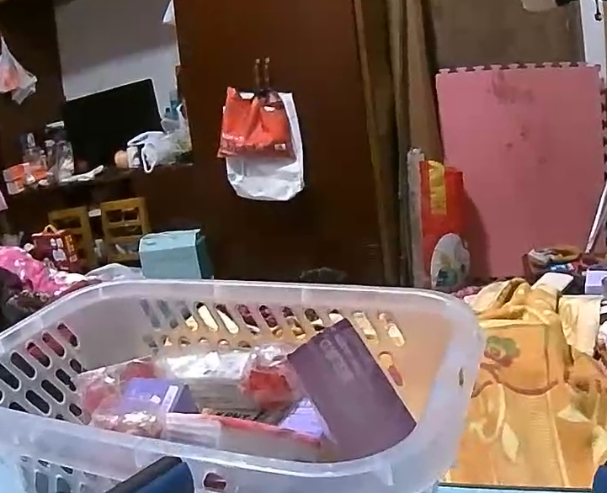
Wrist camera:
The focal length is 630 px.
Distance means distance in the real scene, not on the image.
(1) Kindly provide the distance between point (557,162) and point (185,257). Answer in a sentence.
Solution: They're about 1.65m apart.
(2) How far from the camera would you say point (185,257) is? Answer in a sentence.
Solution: It's roughly 2.65m from the lens.
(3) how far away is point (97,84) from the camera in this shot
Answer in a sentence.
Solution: I'd estimate 3.24m.
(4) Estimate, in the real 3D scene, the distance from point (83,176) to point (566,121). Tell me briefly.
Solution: About 2.25m.
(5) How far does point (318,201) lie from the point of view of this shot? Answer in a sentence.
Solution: It's roughly 2.53m from the lens.
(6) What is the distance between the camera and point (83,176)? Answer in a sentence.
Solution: It's roughly 2.94m from the lens.
